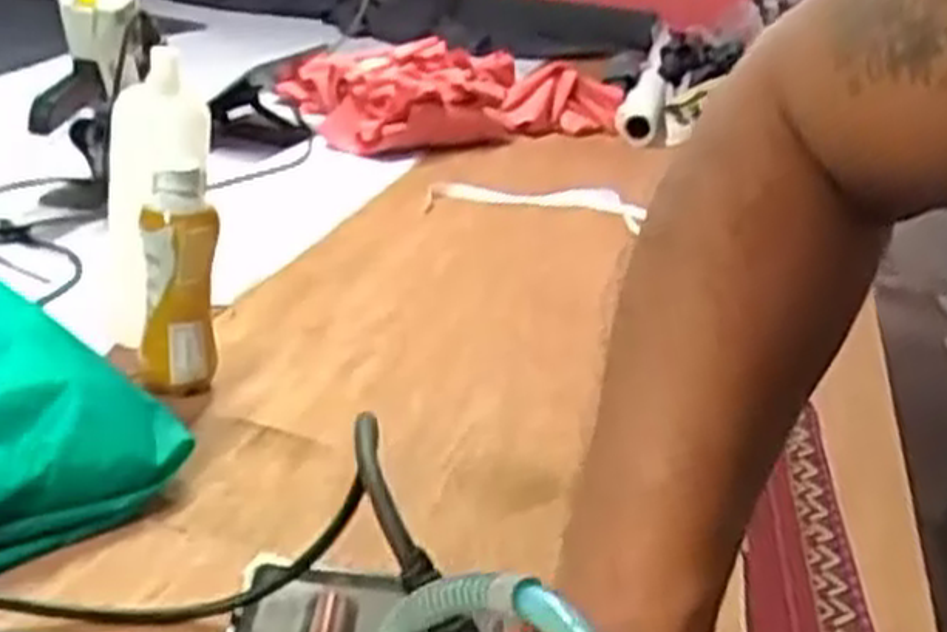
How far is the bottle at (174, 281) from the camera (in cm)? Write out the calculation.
Opposite edges: (179, 170), (179, 394)
True size: about 17.2 cm
Size in the image = 394 - 170 = 224 px
Focal length: about 1140 px
Distance = focal length * true size / size in the image = 1140 * 17.2 / 224 = 87.5 cm
